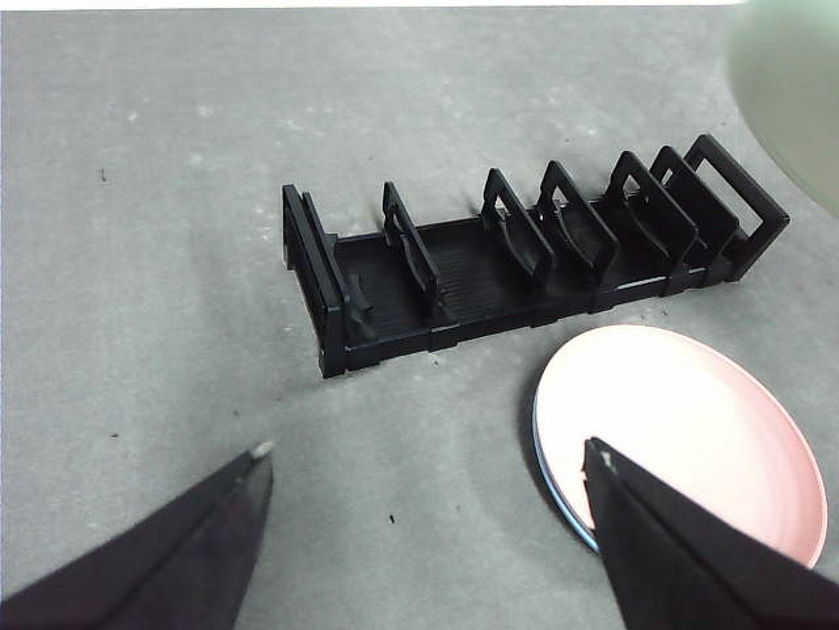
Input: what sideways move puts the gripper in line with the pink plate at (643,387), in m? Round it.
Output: 0.16 right
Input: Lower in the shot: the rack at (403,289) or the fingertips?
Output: the fingertips
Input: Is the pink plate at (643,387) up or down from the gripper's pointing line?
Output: down
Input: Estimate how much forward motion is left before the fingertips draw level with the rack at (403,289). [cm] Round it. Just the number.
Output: 35
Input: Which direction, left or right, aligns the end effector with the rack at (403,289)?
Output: left
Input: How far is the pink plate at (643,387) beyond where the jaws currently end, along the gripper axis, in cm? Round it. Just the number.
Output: 30
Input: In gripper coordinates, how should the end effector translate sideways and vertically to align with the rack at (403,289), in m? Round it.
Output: 0.02 left / 0.08 down
